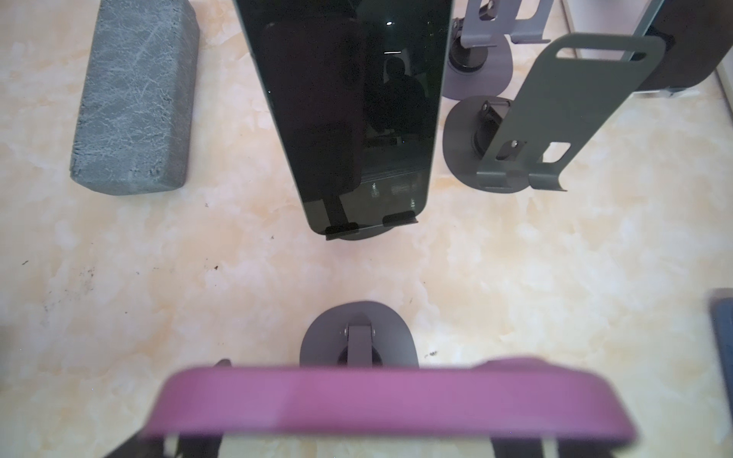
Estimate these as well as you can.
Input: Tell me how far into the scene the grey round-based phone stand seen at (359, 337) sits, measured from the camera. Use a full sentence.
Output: From the lens, the grey round-based phone stand seen at (359, 337) is about 16.9 cm away.
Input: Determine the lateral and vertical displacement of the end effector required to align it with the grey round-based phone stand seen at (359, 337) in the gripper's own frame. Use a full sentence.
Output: Aligning the claw with the grey round-based phone stand seen at (359, 337) in the end effector's frame takes 0.1 cm right and 4.8 cm down.
